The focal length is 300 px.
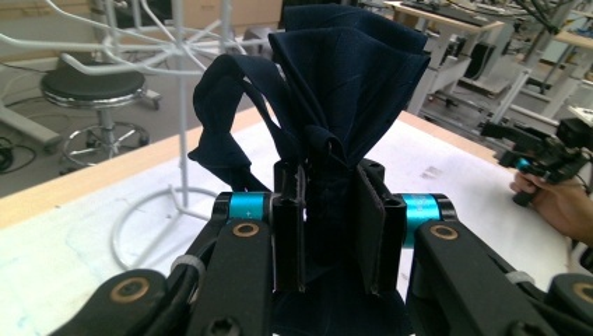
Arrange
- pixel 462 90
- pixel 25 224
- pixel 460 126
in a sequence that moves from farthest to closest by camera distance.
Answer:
pixel 462 90 > pixel 460 126 > pixel 25 224

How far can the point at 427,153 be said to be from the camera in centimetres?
58.0

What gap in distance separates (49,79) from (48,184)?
2.769 feet

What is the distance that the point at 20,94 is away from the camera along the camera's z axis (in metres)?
1.633

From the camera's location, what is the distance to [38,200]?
362mm

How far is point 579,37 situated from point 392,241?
324.7 cm

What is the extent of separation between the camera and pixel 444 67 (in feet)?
7.153

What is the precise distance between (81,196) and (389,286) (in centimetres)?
39.6

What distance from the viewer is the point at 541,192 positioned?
468 mm

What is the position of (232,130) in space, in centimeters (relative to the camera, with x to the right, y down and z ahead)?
(-11.3, -6.6, 53.8)

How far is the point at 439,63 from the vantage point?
77.76 inches

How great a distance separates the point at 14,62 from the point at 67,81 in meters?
1.376

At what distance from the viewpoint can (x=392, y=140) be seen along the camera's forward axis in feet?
1.954

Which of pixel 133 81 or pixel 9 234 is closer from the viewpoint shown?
pixel 9 234

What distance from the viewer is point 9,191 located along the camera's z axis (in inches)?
44.90

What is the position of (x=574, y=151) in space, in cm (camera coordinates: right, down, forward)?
(38.9, -2.3, 42.2)

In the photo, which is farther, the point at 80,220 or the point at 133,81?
the point at 133,81
